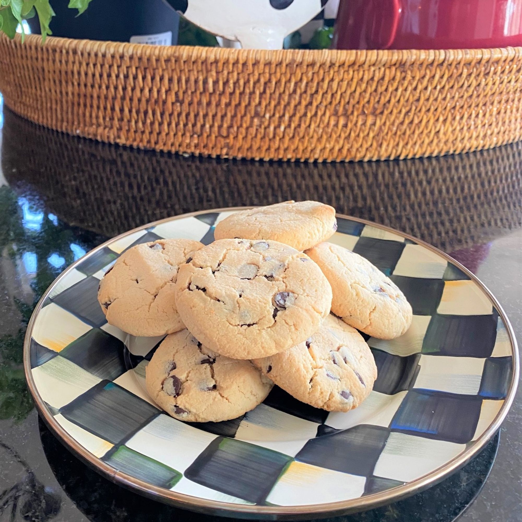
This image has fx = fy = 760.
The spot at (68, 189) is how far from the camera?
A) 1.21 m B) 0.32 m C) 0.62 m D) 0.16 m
C
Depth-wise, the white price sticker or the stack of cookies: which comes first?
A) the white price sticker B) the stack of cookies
B
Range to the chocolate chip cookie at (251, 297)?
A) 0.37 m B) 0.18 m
A
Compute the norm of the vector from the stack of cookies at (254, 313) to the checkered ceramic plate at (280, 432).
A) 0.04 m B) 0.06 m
B
